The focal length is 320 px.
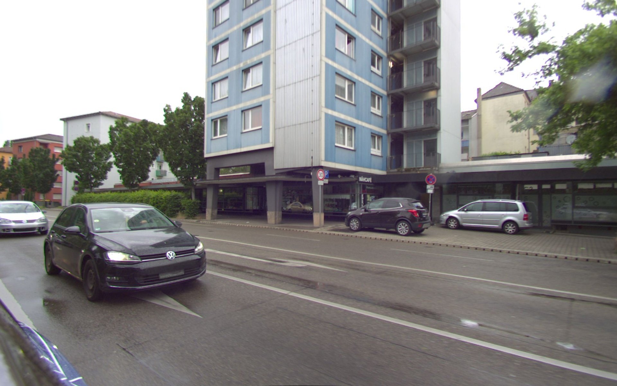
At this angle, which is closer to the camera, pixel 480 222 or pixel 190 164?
pixel 480 222

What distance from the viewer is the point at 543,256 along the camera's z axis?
10.1 metres

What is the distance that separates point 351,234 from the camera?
15121 mm

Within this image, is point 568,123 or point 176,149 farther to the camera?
point 176,149

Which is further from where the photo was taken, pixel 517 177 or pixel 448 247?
pixel 517 177

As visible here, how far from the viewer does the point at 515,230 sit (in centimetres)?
1558

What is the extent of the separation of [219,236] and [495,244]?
1067cm

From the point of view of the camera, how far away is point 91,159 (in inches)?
1731

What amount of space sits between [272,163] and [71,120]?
175ft

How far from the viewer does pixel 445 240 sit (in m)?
12.9

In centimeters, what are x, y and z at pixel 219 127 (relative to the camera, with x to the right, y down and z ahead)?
(-621, -460, 2362)

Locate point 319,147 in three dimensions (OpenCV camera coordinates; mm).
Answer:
(834, -2351, 17353)

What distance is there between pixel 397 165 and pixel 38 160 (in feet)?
202

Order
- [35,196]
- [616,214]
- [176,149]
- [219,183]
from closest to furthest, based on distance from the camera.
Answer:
1. [616,214]
2. [219,183]
3. [176,149]
4. [35,196]

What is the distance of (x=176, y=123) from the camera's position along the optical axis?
85.3 ft

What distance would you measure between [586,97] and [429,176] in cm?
961

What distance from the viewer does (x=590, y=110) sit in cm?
1020

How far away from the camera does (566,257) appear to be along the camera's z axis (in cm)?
987

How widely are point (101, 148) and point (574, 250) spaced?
51.1 m

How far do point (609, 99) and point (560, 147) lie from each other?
23221 mm

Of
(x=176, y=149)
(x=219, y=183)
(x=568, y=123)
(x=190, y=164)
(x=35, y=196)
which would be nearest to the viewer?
(x=568, y=123)

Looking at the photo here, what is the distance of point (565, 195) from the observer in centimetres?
1662

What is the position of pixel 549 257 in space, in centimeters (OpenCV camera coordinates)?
(761, 197, 994)
